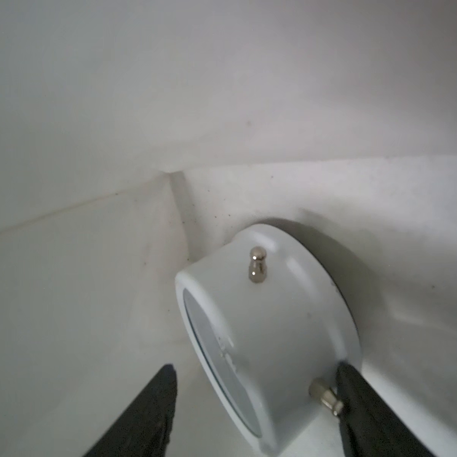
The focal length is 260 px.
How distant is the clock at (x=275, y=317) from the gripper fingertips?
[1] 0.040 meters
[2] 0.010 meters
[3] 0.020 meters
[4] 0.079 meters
[3] 0.020 meters

